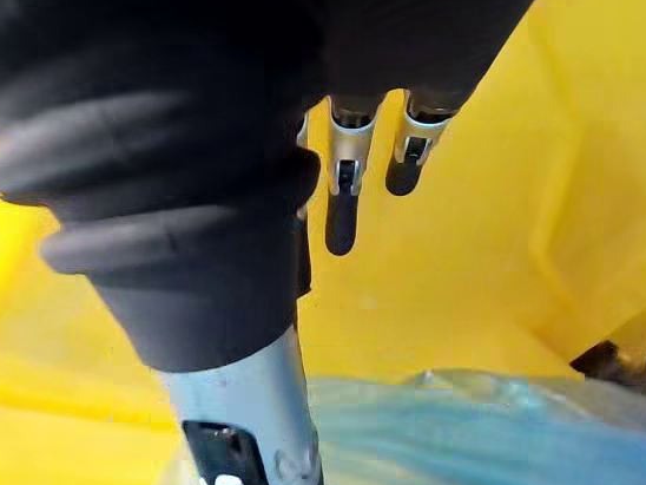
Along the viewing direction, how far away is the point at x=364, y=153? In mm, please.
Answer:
148
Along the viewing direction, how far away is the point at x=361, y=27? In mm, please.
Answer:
68
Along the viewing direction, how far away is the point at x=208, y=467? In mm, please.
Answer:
62
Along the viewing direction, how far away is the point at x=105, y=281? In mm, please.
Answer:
55
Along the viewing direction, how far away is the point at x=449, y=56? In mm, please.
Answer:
82
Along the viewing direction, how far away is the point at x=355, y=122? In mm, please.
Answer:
128
